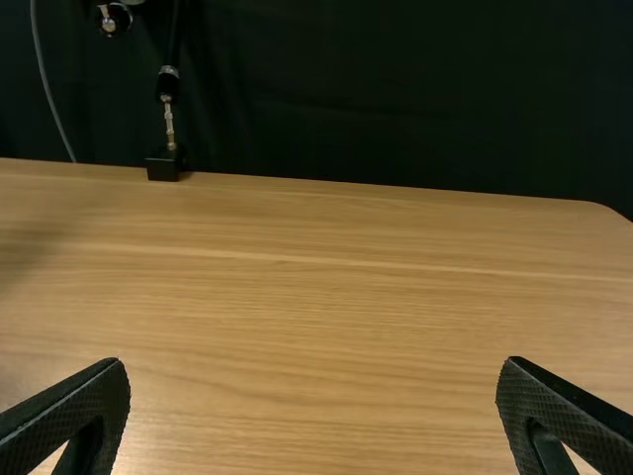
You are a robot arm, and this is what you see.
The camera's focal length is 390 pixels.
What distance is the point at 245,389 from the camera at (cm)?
The camera is 27.2 cm from the point at 245,389.
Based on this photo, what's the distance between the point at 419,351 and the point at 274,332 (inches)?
I'd say 4.8 in.
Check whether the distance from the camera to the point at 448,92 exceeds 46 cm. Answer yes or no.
Yes.
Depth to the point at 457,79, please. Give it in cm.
About 63.7 cm from the camera.
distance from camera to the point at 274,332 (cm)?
That's 32.3 cm.
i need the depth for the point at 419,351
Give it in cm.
Somewhere near 31.4 cm.
